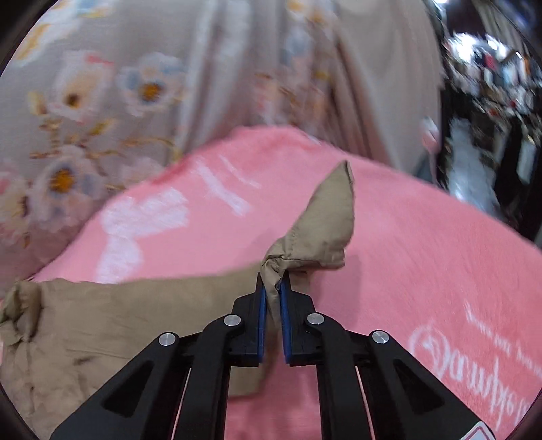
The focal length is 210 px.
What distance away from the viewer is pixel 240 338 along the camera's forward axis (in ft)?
0.230

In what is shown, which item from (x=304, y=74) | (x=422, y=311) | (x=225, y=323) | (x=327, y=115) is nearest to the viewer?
(x=225, y=323)

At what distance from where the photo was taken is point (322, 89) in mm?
519

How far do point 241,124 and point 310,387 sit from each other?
613 millimetres

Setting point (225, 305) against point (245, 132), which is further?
point (245, 132)

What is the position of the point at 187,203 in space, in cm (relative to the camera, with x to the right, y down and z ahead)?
(-17.7, -5.0, 40.9)

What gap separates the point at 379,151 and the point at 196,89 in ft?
1.977

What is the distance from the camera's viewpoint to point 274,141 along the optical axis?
532 mm

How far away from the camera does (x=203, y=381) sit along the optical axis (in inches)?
1.80

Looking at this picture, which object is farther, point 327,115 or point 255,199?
point 327,115

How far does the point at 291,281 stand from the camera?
0.351 feet

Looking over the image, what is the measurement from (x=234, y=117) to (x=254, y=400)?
606 millimetres

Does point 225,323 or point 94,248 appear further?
point 94,248

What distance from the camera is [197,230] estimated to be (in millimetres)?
324

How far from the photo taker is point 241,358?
6.4 centimetres

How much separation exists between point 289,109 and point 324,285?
55.5 centimetres

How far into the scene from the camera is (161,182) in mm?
480

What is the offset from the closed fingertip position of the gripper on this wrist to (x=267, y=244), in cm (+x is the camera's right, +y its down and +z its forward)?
(-0.7, -1.4, 14.5)

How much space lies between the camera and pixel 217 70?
16.32 inches

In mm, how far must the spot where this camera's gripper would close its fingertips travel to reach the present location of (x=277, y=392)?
97

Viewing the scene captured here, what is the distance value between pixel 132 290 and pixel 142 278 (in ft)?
0.082

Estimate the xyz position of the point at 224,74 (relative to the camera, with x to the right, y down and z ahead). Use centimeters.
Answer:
(-12.5, -39.6, 43.0)

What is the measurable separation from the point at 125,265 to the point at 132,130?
33.3 centimetres

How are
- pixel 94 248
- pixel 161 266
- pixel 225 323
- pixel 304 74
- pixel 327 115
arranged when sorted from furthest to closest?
pixel 327 115, pixel 304 74, pixel 94 248, pixel 161 266, pixel 225 323

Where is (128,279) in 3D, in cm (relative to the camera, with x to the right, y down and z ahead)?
(-21.6, 7.9, 25.5)

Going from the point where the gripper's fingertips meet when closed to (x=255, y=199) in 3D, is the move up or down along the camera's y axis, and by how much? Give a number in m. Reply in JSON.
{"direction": "up", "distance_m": 0.086}

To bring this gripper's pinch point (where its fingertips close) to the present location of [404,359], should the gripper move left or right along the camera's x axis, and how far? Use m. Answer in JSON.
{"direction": "right", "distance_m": 0.044}
